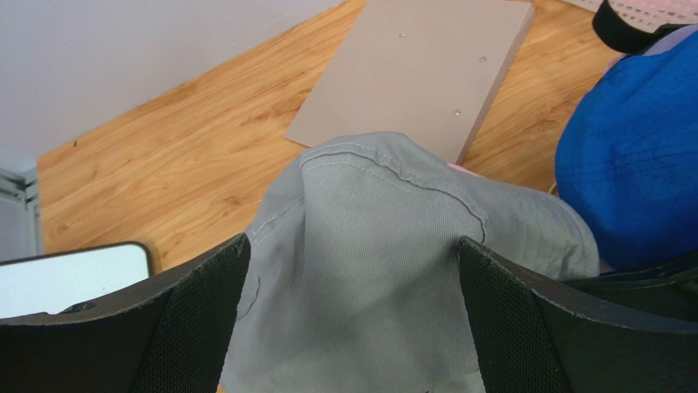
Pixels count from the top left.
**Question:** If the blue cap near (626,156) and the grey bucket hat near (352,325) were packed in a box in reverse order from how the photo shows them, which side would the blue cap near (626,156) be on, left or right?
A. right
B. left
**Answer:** B

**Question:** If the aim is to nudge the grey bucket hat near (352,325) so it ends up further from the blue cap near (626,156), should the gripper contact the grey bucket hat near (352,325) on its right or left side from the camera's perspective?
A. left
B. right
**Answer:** B

